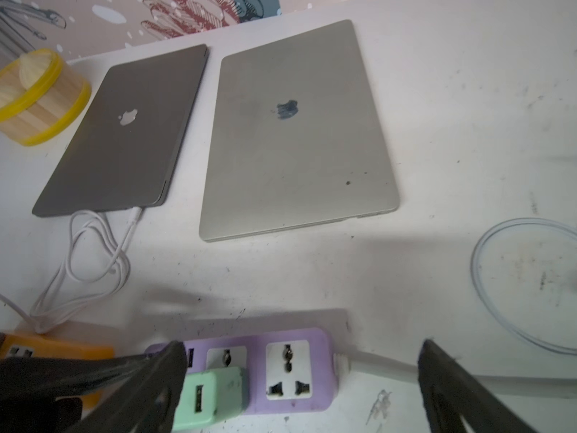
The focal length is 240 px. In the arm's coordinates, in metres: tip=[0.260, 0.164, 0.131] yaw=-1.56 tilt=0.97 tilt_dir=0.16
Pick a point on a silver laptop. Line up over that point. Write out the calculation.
Silver laptop: pixel (299, 169)
Spot straight below the gripper: (327, 354)
Offset right in the image ≈ -0.023 m
Offset up in the image ≈ 0.171 m
Image right, in the arm's axes = (cos(yaw), sin(yaw)) = (cos(-1.56), sin(-1.56)) = (0.011, -1.000)
Image up, in the arm's axes = (-sin(yaw), cos(yaw)) = (1.000, 0.011)
Move = offset right × image right + offset up × image up = -0.023 × (0.011, -1.000) + 0.171 × (1.000, 0.011) = (0.171, 0.025) m
Target = tip + move = (0.260, 0.164) + (0.171, 0.025) = (0.431, 0.189) m
Distance to move = √(0.171² + 0.025²) = 0.173 m
Lined up already (within 0.02 m)? 0.173 ≥ 0.02, so no
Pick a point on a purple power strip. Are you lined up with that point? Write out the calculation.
Purple power strip: pixel (260, 405)
Spot straight below the gripper: (327, 354)
Offset right in the image ≈ -0.048 m
Offset up in the image ≈ -0.029 m
Image right, in the arm's axes = (cos(yaw), sin(yaw)) = (cos(-1.56), sin(-1.56)) = (0.011, -1.000)
Image up, in the arm's axes = (-sin(yaw), cos(yaw)) = (1.000, 0.011)
Move = offset right × image right + offset up × image up = -0.048 × (0.011, -1.000) + (-0.029) × (1.000, 0.011) = (-0.030, 0.048) m
Target = tip + move = (0.260, 0.164) + (-0.030, 0.048) = (0.230, 0.212) m
Distance to move = √((-0.030)² + 0.048²) = 0.057 m
Lined up (within 0.02 m)? 0.057 ≥ 0.02, so no
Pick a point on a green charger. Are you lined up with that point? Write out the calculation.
Green charger: pixel (215, 390)
Spot straight below the gripper: (327, 354)
Offset right in the image ≈ -0.061 m
Offset up in the image ≈ -0.017 m
Image right, in the arm's axes = (cos(yaw), sin(yaw)) = (cos(-1.56), sin(-1.56)) = (0.011, -1.000)
Image up, in the arm's axes = (-sin(yaw), cos(yaw)) = (1.000, 0.011)
Move = offset right × image right + offset up × image up = -0.061 × (0.011, -1.000) + (-0.017) × (1.000, 0.011) = (-0.018, 0.061) m
Target = tip + move = (0.260, 0.164) + (-0.018, 0.061) = (0.242, 0.225) m
Distance to move = √((-0.018)² + 0.061²) = 0.064 m
Lined up (within 0.02 m)? 0.064 ≥ 0.02, so no
